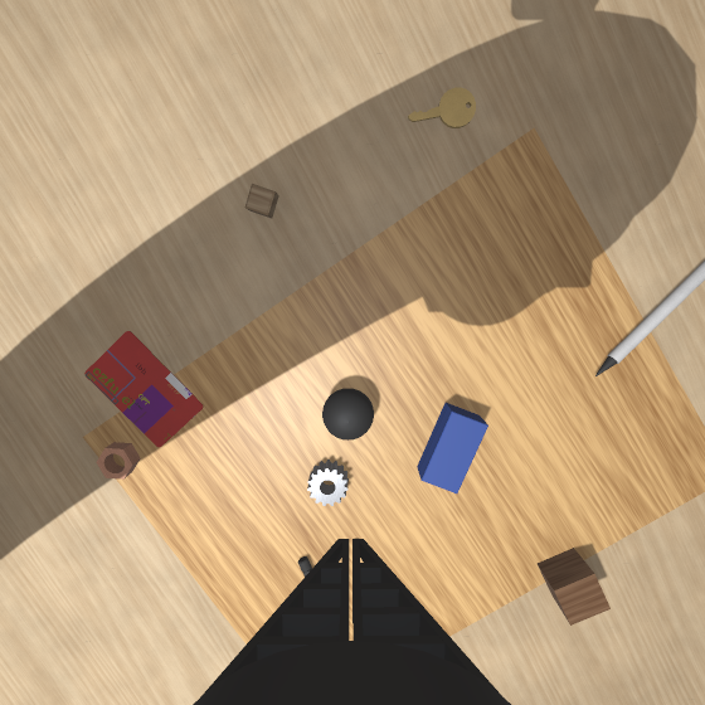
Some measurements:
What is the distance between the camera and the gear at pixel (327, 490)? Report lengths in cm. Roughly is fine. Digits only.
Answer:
36
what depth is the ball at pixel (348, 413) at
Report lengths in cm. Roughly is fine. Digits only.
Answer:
32
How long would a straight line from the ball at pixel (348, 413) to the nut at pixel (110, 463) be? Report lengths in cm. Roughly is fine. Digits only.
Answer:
21
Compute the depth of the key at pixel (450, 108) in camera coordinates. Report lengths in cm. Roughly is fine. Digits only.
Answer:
32
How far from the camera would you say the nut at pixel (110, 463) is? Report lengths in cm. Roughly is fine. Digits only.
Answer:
36
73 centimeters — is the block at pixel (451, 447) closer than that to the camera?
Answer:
Yes.
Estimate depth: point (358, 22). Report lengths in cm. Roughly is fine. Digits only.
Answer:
31
